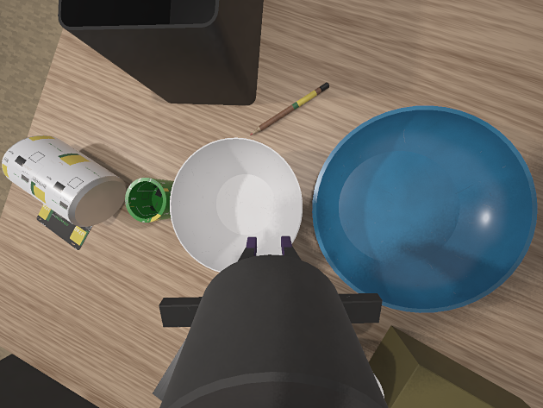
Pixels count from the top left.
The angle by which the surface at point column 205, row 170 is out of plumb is 32°.
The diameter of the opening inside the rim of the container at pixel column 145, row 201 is 1.7 inches.
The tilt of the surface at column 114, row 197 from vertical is 0°.
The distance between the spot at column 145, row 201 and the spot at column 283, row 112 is 8.3 inches.
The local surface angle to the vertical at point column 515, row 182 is 12°.
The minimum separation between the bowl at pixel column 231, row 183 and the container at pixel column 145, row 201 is 0.6 inches.
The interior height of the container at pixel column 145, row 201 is 1.7 inches.
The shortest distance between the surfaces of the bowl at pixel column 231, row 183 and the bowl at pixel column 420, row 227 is 0.5 inches.
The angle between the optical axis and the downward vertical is 7°.
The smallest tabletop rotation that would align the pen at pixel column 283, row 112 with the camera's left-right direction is 30°.
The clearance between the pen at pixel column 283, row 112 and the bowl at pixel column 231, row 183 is 1.6 inches.
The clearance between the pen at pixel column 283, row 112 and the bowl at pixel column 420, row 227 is 2.9 inches.
